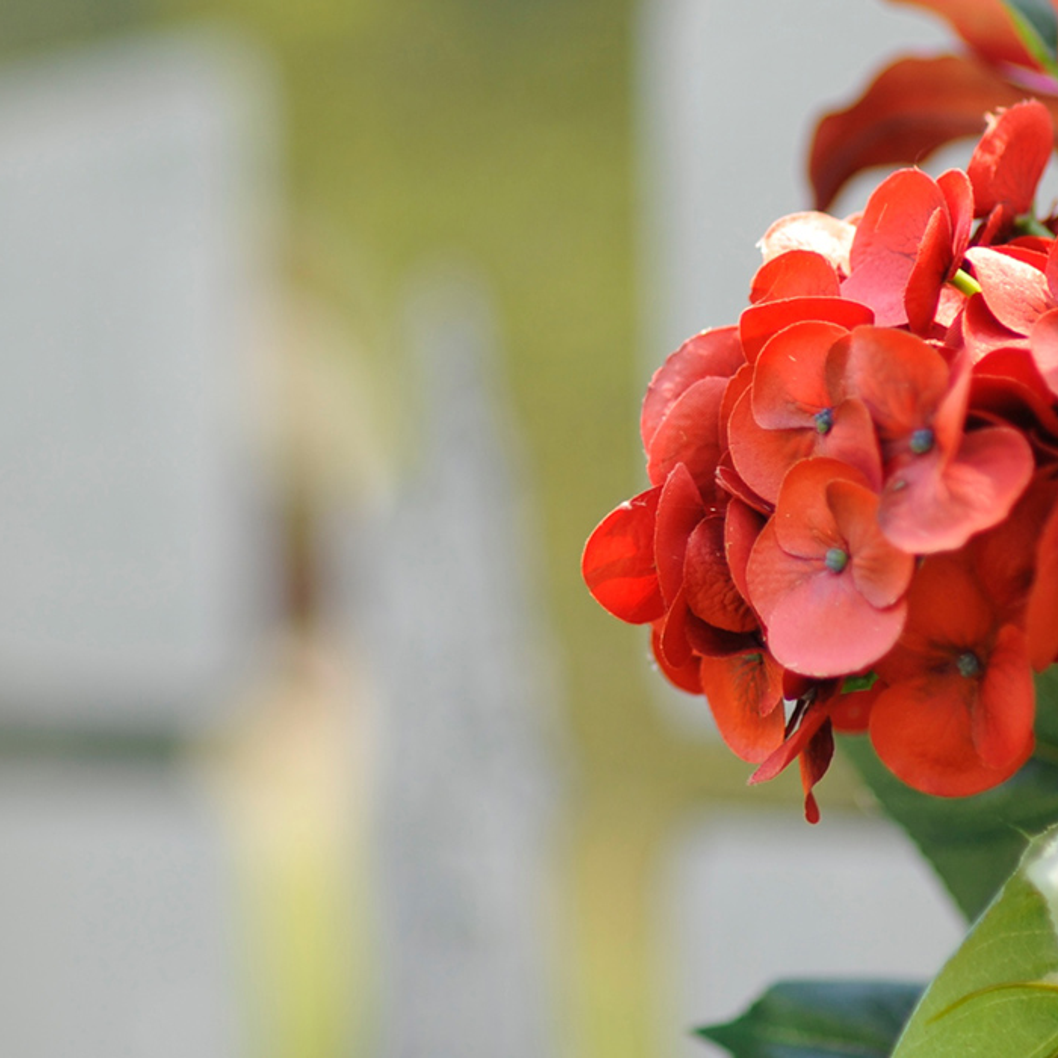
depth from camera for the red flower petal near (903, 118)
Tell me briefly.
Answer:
Close to 466 millimetres.
